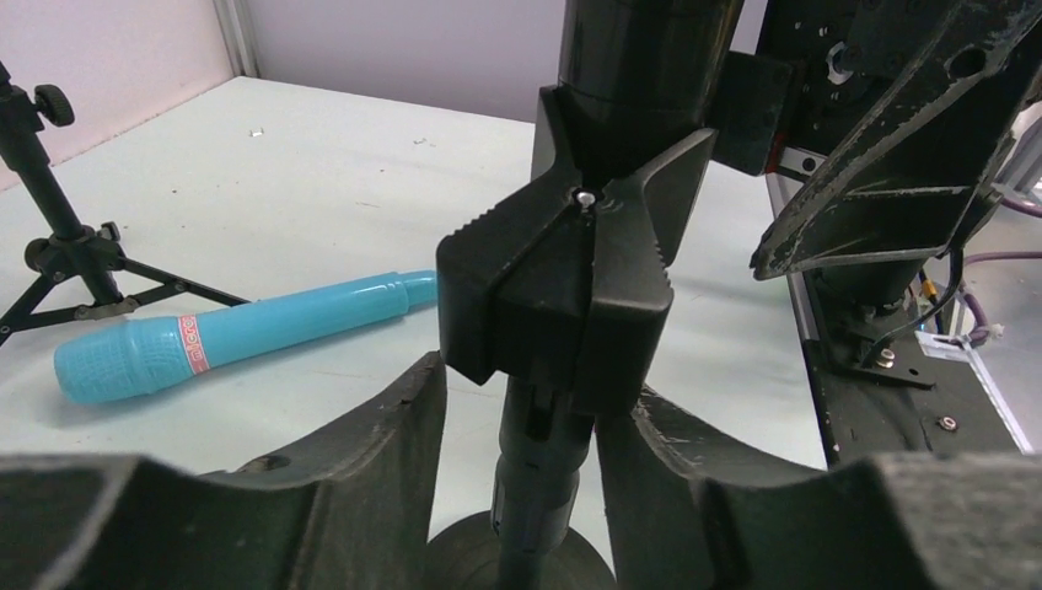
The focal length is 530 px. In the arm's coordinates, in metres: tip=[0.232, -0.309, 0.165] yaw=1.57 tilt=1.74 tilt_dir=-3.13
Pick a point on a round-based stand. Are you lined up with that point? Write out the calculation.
Round-based stand: at (465, 547)
Spot straight below the gripper: (519, 363)
Offset right in the picture ≈ -0.020 m
Offset up in the picture ≈ 0.015 m (measured in the arm's xy plane; from this camera angle, the point appears below the landing spot)
Picture right, in the arm's axes = (cos(yaw), sin(yaw)) = (cos(1.57), sin(1.57)) = (0.001, 1.000)
Picture up, in the arm's axes = (-sin(yaw), cos(yaw)) = (-1.000, 0.001)
Move = offset right × picture right + offset up × picture up = -0.020 × (0.001, 1.000) + 0.015 × (-1.000, 0.001) = (-0.015, -0.020) m
Goal = tip + move = (0.232, -0.309) + (-0.015, -0.020) = (0.217, -0.329) m
Length of the move = √((-0.015)² + (-0.020)²) = 0.025 m
Lined up (within 0.02 m)? 0.025 ≥ 0.02, so no
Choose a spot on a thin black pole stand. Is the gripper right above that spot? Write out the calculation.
Thin black pole stand: at (81, 252)
Spot straight below the gripper: (519, 363)
Offset right in the picture ≈ -0.268 m
Offset up in the picture ≈ 0.162 m
Picture right, in the arm's axes = (cos(yaw), sin(yaw)) = (cos(1.57), sin(1.57)) = (0.001, 1.000)
Picture up, in the arm's axes = (-sin(yaw), cos(yaw)) = (-1.000, 0.001)
Move = offset right × picture right + offset up × picture up = -0.268 × (0.001, 1.000) + 0.162 × (-1.000, 0.001) = (-0.162, -0.268) m
Goal = tip + move = (0.232, -0.309) + (-0.162, -0.268) = (0.070, -0.577) m
Length of the move = √((-0.162)² + (-0.268)²) = 0.313 m
Lined up (within 0.02 m)? 0.313 ≥ 0.02, so no
